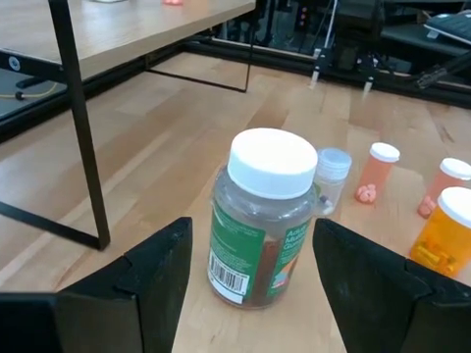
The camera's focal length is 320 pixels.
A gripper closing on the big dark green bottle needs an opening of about 6.0 cm.
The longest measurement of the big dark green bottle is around 12.2 cm.
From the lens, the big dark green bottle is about 17.7 cm away.
